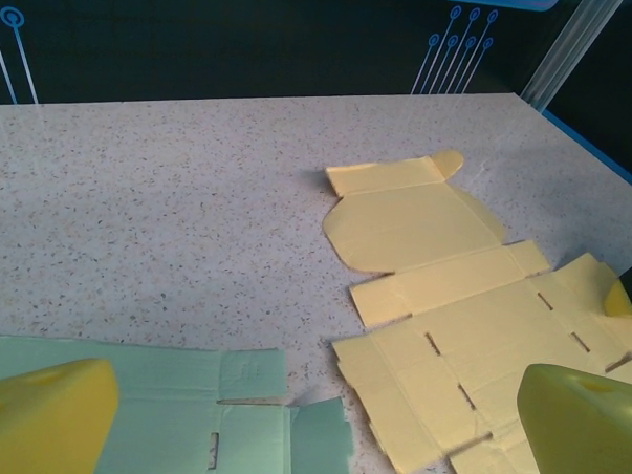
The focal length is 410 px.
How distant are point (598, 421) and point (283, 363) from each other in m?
0.242

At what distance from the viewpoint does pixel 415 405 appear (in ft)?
0.963

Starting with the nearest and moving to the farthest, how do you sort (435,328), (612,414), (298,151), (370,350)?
(612,414)
(370,350)
(435,328)
(298,151)

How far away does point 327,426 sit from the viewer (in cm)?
26.6

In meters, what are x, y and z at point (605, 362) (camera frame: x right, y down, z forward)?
(0.257, 0.111, 0.363)

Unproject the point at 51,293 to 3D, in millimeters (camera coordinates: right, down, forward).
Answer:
(-188, 40, 286)

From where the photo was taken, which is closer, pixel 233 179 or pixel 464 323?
pixel 464 323

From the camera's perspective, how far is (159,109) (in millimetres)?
460

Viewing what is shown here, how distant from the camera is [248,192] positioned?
0.402 meters

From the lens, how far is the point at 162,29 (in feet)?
1.374

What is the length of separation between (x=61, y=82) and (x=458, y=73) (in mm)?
555

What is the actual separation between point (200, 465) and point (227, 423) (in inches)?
1.09

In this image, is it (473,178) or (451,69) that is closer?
(473,178)

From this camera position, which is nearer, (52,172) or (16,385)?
(16,385)

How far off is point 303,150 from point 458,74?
34.3cm

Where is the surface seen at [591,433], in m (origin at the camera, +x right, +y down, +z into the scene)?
(0.048, 0.034, 0.071)

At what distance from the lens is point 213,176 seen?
1.331ft

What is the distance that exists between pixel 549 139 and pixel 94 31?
642 millimetres

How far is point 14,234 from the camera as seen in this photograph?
12.19 inches

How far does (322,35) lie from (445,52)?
8.55 inches

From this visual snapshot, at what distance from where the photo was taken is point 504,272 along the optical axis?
0.411 m

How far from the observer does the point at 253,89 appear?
515mm

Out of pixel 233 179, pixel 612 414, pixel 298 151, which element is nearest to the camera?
pixel 612 414
